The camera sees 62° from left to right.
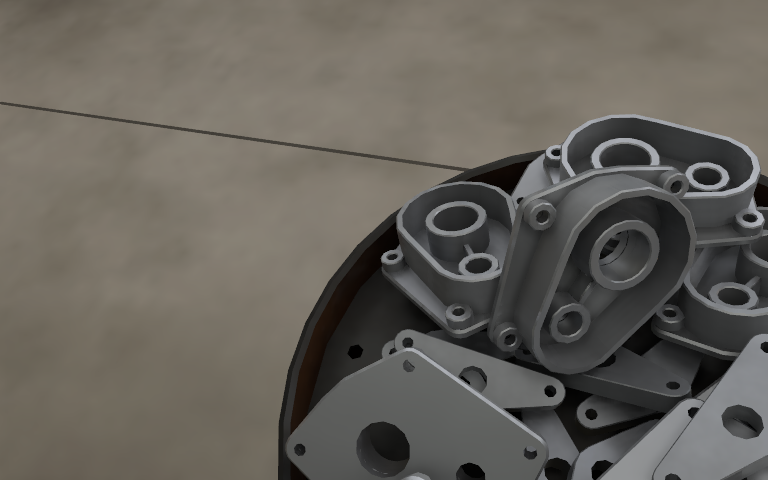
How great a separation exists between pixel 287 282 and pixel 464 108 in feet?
1.880

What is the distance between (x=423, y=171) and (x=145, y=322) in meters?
0.648

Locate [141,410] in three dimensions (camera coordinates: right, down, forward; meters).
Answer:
(-0.440, 0.309, 1.160)

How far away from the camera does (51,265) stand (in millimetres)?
1405

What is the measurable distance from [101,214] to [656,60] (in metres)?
1.313

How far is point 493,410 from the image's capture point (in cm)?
45.7

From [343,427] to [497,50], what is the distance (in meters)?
1.272

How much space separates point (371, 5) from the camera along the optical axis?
175.9cm

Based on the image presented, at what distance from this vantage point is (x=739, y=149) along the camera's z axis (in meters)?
0.541

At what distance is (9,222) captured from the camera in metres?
1.508

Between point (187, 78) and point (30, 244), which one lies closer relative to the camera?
point (30, 244)

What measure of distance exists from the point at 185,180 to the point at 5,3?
120.7 cm

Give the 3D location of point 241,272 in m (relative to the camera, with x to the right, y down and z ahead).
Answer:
(-0.290, 0.066, 1.303)

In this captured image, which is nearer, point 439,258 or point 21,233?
point 439,258

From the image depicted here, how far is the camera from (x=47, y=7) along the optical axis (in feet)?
6.761

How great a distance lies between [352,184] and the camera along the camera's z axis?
1.389 meters

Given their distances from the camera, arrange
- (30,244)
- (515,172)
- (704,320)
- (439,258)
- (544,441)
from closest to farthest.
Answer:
1. (544,441)
2. (704,320)
3. (439,258)
4. (515,172)
5. (30,244)

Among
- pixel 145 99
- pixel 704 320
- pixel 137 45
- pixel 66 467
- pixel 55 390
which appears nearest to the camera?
pixel 704 320

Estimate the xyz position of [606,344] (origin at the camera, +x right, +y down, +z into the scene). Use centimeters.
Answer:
(17.6, 8.3, 50.7)

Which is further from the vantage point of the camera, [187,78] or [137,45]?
[137,45]

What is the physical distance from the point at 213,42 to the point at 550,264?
5.100 ft

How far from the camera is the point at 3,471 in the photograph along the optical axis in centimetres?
113.8

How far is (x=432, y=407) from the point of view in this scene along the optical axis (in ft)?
1.536
